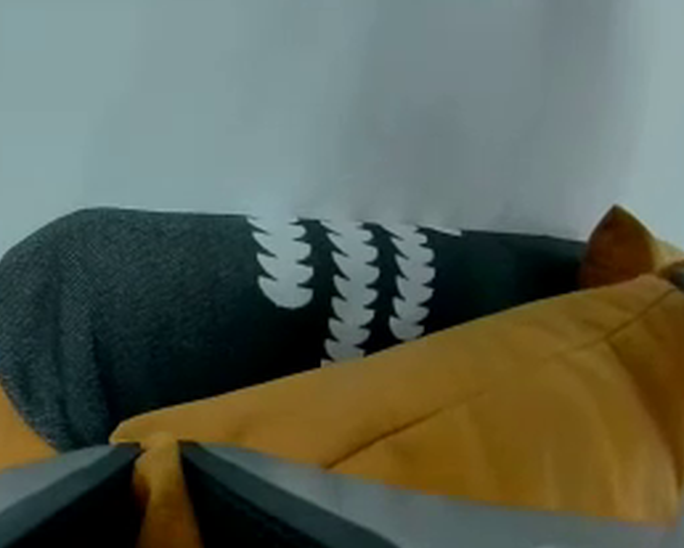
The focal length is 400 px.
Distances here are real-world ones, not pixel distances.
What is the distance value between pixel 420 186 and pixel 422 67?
0.12 m

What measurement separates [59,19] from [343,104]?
22.4 cm

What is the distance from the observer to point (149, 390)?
0.840 ft

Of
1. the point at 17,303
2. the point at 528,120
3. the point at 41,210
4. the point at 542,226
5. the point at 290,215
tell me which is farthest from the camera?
the point at 542,226

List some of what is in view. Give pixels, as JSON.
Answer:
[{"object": "orange rectangular fabric pillow", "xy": [491, 409]}]

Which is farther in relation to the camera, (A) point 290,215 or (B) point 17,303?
(A) point 290,215

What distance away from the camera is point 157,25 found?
21.6cm

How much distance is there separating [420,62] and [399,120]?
5.3cm

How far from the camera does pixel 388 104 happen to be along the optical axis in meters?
0.35

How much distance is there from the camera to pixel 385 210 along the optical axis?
0.41m

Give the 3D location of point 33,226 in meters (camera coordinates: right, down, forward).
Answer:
(-0.226, -0.037, 0.236)

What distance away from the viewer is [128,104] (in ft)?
0.77

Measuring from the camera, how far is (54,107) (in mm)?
205

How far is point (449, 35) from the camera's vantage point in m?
0.34

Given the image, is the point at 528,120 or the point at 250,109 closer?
the point at 250,109

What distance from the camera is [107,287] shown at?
23.7cm

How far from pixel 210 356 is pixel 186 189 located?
0.433 feet

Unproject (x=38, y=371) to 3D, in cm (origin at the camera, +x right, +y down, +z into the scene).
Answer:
(-20.0, 7.2, 21.5)
